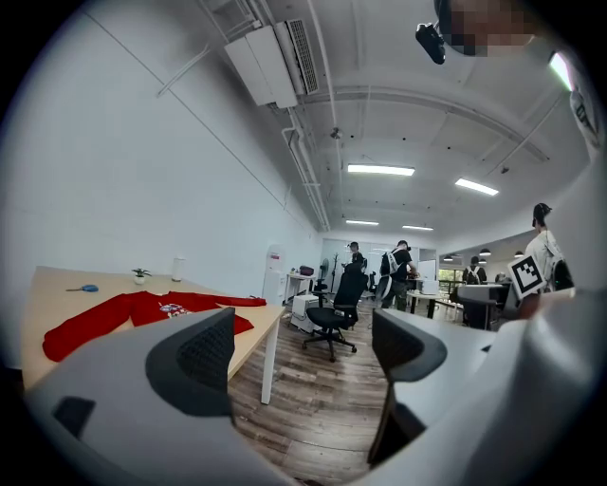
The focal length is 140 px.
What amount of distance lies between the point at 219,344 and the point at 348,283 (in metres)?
1.951

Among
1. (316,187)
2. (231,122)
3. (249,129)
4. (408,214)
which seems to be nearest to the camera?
(231,122)

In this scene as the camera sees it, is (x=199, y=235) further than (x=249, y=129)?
No

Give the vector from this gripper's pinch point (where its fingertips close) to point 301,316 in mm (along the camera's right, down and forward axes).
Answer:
(-82, 1065, 1895)

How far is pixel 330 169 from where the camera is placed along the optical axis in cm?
378.5

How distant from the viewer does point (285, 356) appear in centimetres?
130.4

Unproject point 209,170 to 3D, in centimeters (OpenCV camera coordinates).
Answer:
(-95.2, -70.7, 116.5)

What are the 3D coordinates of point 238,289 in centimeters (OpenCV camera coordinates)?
(-91.4, 64.9, 178.2)

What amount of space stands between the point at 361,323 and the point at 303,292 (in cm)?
257.4

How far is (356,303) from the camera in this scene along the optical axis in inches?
62.77

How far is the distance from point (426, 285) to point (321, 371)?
7.288ft

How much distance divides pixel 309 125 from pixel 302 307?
2927 millimetres

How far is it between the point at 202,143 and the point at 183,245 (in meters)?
0.958

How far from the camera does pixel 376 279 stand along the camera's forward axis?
5.067 m

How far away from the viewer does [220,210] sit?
1.399m

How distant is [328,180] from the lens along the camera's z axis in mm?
4319

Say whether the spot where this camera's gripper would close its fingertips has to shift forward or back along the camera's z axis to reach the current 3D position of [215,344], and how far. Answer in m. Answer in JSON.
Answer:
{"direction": "back", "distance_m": 0.036}

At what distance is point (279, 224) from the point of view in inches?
110.81

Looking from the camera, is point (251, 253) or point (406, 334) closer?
point (406, 334)

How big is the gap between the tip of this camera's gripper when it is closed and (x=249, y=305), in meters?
0.767

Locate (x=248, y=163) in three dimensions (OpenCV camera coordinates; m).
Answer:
(-0.776, -1.051, 1.701)

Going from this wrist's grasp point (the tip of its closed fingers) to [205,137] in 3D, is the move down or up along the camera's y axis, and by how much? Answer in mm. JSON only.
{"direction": "up", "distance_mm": 1060}

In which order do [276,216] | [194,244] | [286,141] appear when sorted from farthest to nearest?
[276,216] → [286,141] → [194,244]

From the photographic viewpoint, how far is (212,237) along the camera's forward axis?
1.339 metres

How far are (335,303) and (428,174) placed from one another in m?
3.967

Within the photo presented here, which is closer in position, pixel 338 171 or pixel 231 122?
pixel 231 122

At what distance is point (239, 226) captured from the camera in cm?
173.1
